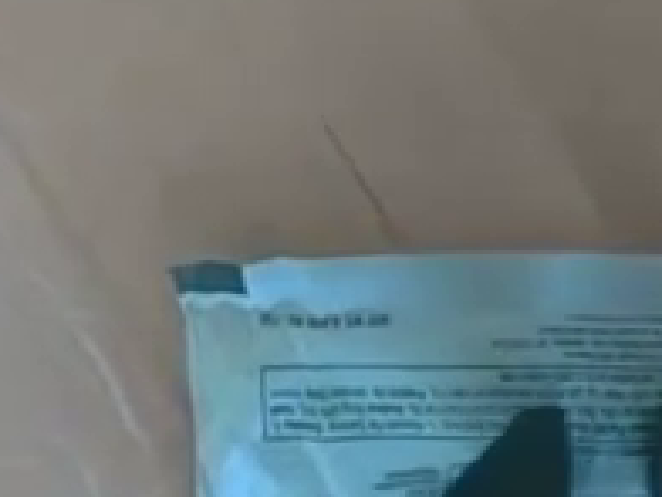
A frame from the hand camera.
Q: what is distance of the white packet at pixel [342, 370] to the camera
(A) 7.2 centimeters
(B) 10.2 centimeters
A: B
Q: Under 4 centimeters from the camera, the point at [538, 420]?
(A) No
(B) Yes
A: A
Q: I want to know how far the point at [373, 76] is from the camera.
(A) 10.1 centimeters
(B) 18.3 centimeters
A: A
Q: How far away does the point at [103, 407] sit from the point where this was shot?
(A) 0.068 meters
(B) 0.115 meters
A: B
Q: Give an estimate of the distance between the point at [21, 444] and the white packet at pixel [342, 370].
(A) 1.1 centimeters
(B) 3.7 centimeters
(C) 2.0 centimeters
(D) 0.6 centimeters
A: B
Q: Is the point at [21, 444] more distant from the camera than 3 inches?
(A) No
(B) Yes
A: B
